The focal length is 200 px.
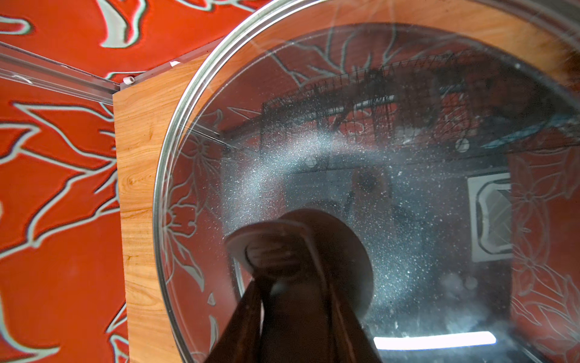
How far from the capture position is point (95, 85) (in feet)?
1.199

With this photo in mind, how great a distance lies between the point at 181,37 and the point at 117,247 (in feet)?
1.233

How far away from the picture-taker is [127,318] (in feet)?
1.167

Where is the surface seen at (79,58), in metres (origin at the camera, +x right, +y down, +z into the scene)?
(-0.333, -0.171, 0.315)

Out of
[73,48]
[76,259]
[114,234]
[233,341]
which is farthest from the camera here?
[114,234]

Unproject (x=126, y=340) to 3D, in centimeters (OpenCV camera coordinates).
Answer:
(-31.8, 29.4, 38.5)

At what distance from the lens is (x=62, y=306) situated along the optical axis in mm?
317

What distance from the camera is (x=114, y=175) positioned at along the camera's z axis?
0.401 metres

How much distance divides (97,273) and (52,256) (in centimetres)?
6.8

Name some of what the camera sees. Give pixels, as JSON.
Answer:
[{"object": "round glass lid", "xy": [346, 151]}]

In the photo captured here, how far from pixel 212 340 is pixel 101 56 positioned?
1.344 feet

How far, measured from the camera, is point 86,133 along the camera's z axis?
1.210 feet

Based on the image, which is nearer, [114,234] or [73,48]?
[73,48]

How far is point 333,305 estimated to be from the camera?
0.259 feet

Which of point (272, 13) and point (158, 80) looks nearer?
point (272, 13)

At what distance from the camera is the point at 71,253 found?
1.095ft

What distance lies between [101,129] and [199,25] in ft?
0.954

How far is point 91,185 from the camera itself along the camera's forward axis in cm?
36.7
